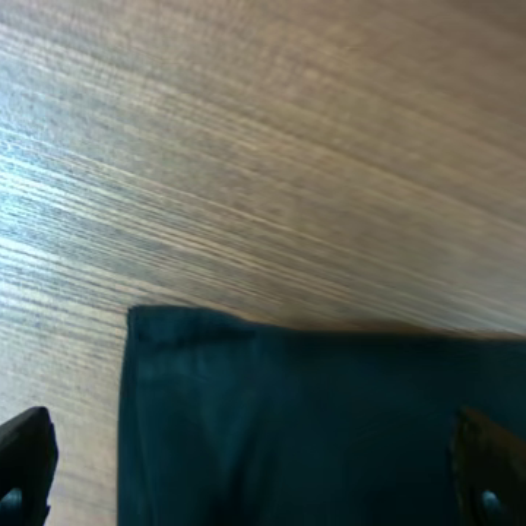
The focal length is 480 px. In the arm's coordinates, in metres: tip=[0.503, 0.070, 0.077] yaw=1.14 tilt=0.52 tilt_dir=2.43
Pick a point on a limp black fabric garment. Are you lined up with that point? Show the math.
Limp black fabric garment: at (287, 424)
Where the gripper would land: (219, 365)
Gap right in the picture ≈ 0.026 m
Gap up in the picture ≈ -0.023 m
Picture right, in the arm's axes = (cos(yaw), sin(yaw)) = (cos(1.14), sin(1.14)) = (0.418, 0.909)
Picture up, in the arm's axes = (-sin(yaw), cos(yaw)) = (-0.909, 0.418)
Move = gap right * picture right + gap up * picture up = 0.026 * (0.418, 0.909) + (-0.023) * (-0.909, 0.418) = (0.032, 0.014) m
Goal = tip + move = (0.503, 0.070) + (0.032, 0.014) = (0.535, 0.084) m
Distance to move = sqrt(0.032^2 + 0.014^2) = 0.035 m
Lined up (within 0.02 m)? 0.035 >= 0.02, so no
